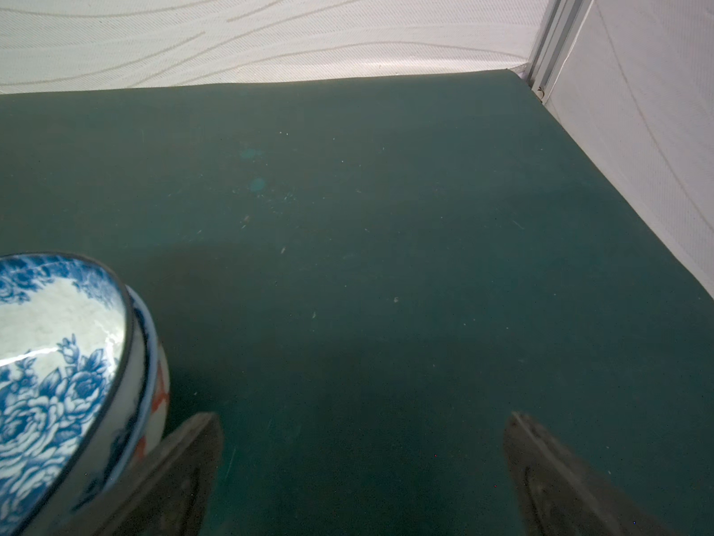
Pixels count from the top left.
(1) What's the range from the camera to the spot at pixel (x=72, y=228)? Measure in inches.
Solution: 8.8 in.
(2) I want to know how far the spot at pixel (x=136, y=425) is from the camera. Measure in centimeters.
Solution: 9.5 cm.
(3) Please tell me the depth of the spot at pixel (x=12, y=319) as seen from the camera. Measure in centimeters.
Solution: 12.9 cm.
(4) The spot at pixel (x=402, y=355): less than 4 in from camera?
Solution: No.
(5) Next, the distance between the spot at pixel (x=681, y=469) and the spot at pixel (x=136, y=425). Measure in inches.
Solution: 9.5 in.
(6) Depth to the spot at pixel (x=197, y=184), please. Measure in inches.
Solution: 10.1 in.
